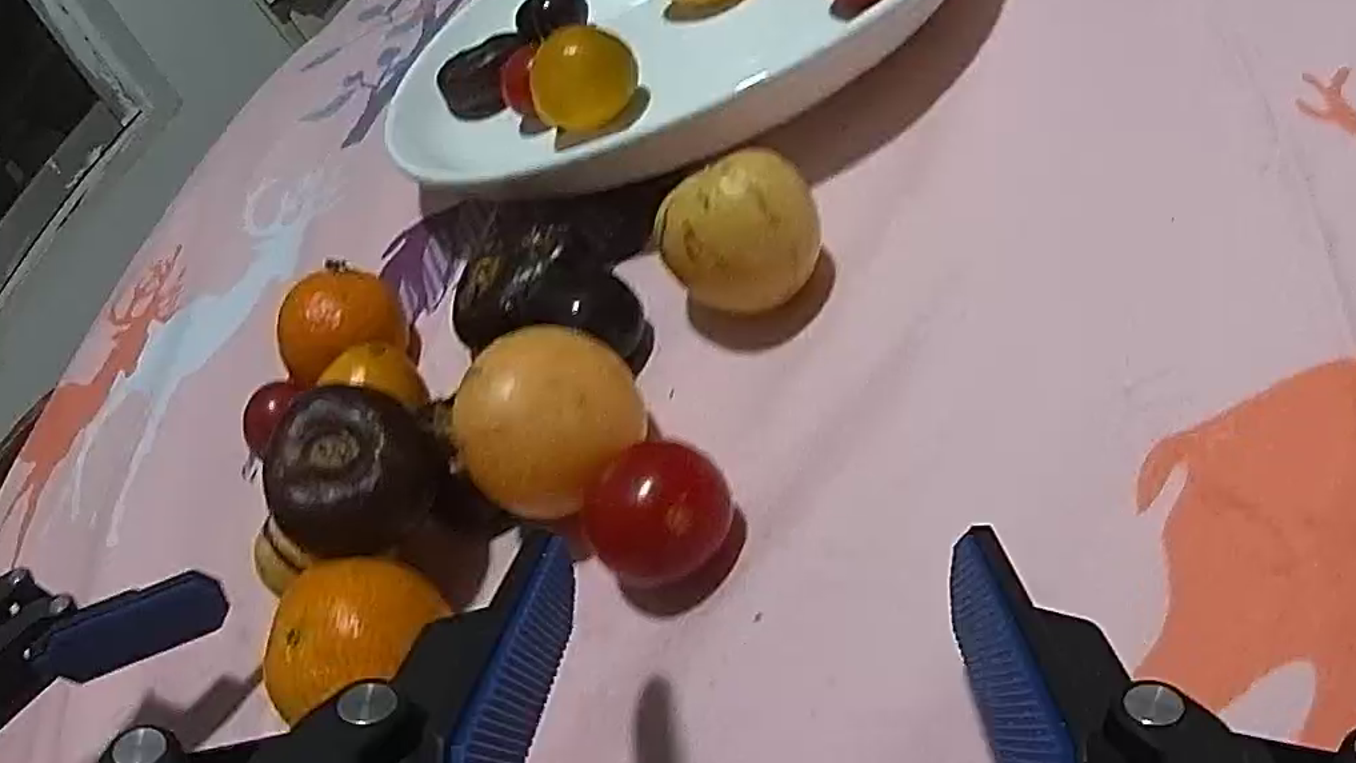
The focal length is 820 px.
would the red tomato be more than 6 cm across
Answer: no
What's the distance from my viewpoint to the red tomato, in centimeters? Reply in plain English.
Answer: Approximately 15.0 cm.
